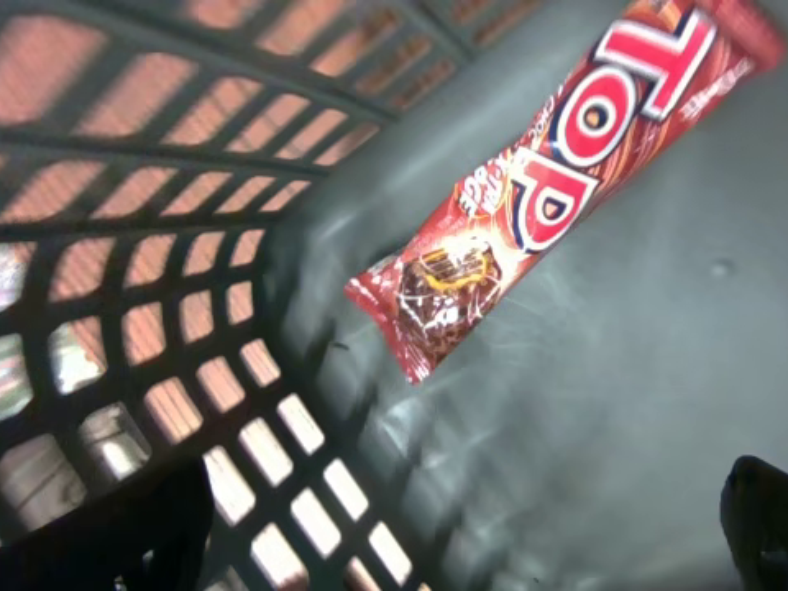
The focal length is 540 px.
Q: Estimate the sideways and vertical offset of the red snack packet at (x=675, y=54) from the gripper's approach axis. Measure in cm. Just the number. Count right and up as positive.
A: [+6.9, +6.7]
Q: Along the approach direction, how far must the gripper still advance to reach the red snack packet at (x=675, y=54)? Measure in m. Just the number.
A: 0.119
